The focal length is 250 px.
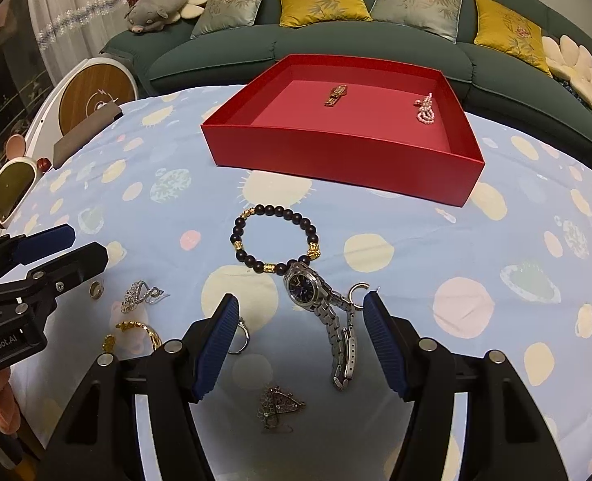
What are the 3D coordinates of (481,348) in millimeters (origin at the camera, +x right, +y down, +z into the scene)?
(117, 70, 116)

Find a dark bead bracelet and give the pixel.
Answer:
(275, 239)

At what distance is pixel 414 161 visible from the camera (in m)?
0.161

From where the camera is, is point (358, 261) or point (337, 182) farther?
point (337, 182)

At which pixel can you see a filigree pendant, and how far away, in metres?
[277, 408], 0.118 metres

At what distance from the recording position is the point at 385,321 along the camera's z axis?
0.091 metres

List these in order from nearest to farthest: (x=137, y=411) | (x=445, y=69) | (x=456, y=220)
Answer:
(x=137, y=411)
(x=456, y=220)
(x=445, y=69)

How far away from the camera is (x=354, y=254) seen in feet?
0.551

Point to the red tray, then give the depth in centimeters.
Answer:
[340,157], 18.3 centimeters

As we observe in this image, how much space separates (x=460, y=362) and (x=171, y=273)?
0.617ft

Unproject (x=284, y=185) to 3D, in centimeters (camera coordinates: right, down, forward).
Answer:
(-1.0, -4.7, 21.2)

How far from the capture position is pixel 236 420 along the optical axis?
0.376 ft

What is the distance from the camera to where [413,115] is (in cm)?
26.5

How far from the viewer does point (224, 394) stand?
12.4 centimetres

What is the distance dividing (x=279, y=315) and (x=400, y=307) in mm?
75

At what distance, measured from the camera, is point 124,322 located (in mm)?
150

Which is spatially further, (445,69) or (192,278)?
(445,69)

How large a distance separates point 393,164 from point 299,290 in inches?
4.45

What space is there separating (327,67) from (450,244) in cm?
31.8

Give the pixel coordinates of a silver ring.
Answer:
(240, 335)

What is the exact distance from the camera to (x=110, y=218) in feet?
0.725

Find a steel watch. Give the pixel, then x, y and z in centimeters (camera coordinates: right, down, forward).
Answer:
(312, 292), at (0.9, 3.1, 14.6)
